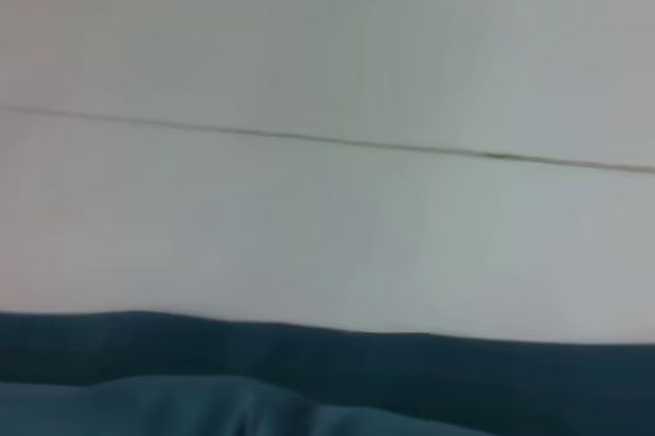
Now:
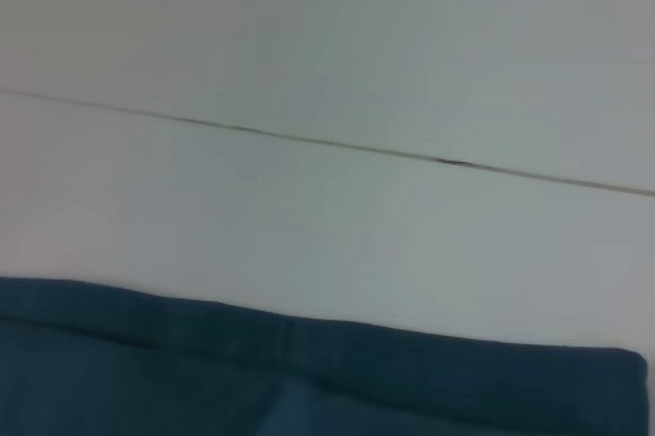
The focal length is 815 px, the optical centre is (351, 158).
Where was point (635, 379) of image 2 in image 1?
out of view
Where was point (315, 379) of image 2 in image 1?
[387, 396]
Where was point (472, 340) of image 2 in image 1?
[542, 345]
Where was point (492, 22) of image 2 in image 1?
[533, 7]
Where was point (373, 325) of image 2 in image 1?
[440, 337]
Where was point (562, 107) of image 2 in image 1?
[614, 91]
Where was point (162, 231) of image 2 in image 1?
[222, 255]
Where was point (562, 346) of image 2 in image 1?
[636, 344]
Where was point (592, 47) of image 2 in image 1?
[640, 24]
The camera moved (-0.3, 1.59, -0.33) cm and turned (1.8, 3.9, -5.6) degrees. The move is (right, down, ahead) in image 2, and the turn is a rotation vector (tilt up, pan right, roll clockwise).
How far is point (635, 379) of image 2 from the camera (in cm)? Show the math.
In image 1: out of view, so can't triangulate
Estimated depth ≈ 28.6 cm
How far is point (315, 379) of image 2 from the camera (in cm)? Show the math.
In image 1: (387, 396)
Lens distortion: small
With the camera's turn undone = (387, 396) rotated by (-1.8, -3.9, 5.6) degrees = (307, 424)
Shift in y = 424 − 379 = 45 px
Pixels from centre = 424 − 158 = 266 px
Depth = (focal length × move down − pixels from centre × move ahead) ÷ shift = (815 × 1.59 − 266 × (-0.33)) ÷ 45 = (1295.85 − (-87.78)) ÷ 45 = 1383.63 ÷ 45 = 30.7 cm
